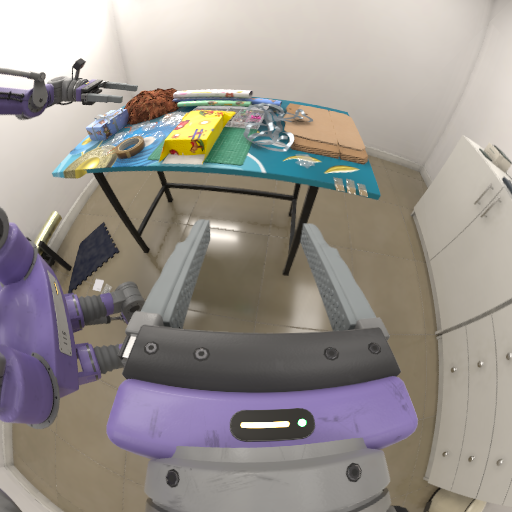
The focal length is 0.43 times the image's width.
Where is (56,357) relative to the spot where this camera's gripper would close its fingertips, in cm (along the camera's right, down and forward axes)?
(-40.8, 22.7, 11.1)

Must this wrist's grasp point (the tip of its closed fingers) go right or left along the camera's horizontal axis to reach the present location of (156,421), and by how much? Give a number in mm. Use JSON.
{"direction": "left", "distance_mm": 23}

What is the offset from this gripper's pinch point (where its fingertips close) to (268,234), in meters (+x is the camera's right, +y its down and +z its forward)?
(0.077, -0.113, 1.171)

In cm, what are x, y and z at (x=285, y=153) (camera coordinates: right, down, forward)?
(8.5, -29.4, 57.6)

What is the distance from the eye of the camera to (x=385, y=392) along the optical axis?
4.3 centimetres

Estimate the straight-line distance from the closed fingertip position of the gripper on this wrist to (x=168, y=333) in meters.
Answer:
0.119

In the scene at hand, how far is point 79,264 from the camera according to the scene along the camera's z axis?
1168 millimetres

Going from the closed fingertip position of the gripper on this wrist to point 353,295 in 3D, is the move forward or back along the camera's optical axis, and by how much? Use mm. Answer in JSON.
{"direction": "back", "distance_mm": 74}

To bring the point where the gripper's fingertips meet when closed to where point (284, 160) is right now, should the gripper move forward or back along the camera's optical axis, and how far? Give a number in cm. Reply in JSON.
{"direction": "forward", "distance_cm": 39.1}

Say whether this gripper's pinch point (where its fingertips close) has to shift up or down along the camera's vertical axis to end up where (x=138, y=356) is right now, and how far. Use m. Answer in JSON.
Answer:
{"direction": "down", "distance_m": 0.048}

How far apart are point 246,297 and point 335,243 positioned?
0.657 metres

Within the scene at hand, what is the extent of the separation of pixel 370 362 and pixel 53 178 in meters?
1.947

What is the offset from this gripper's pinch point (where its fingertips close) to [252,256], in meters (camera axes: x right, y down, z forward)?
(-0.020, 0.022, 1.090)

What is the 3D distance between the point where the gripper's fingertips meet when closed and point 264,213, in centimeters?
128.4

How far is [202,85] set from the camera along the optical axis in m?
1.551

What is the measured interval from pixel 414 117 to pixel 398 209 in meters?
0.992

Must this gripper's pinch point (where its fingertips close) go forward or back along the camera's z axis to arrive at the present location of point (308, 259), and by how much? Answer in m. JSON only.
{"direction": "back", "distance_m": 0.022}

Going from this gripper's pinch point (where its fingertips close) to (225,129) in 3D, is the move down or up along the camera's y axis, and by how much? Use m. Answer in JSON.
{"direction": "up", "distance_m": 0.403}

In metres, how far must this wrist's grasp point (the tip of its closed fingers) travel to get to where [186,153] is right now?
0.508

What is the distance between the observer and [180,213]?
1408 millimetres
